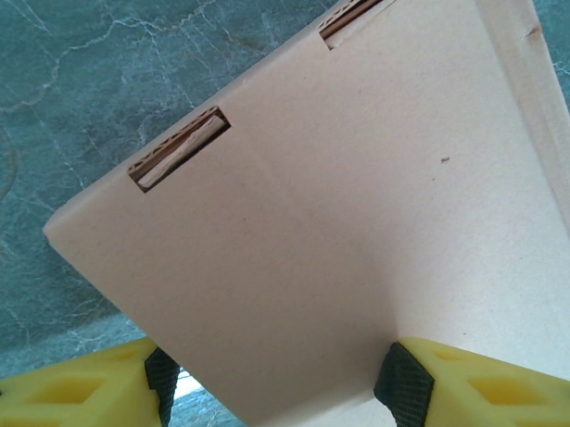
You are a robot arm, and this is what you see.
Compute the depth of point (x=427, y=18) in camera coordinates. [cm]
Roughly 7.6 cm
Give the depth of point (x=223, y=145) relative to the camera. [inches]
Roughly 2.7 in
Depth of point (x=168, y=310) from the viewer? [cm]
Roughly 7.2 cm
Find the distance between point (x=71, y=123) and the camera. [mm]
Roughly 94 mm
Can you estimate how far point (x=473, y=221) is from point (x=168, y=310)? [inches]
Roughly 2.9 in
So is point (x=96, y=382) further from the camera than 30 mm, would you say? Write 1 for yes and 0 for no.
1
